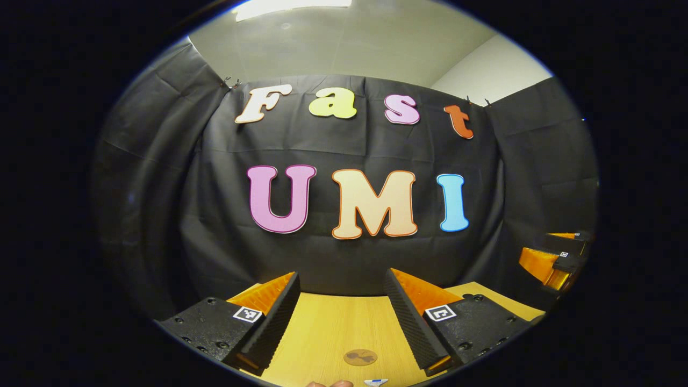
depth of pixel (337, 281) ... 66.0 centimeters.
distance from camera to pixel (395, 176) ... 67.6 centimeters.
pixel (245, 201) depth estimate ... 65.9 centimeters.
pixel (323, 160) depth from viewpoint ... 67.9 centimeters.
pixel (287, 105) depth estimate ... 69.1 centimeters.
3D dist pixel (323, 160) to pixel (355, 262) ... 49.1 centimeters.
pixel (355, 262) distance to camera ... 66.3 centimeters.
